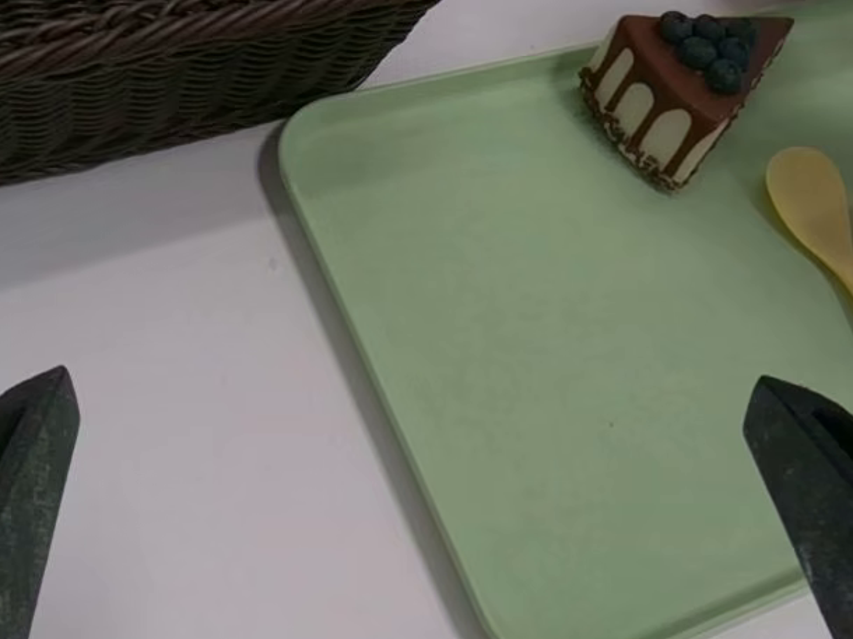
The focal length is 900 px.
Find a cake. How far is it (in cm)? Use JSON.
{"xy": [673, 73], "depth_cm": 38.8}
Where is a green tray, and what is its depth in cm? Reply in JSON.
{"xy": [579, 308], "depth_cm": 38.4}
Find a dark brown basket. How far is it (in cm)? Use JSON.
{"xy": [157, 31], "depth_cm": 29.1}
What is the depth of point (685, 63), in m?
0.39
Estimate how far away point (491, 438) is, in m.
0.35
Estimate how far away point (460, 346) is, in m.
0.37
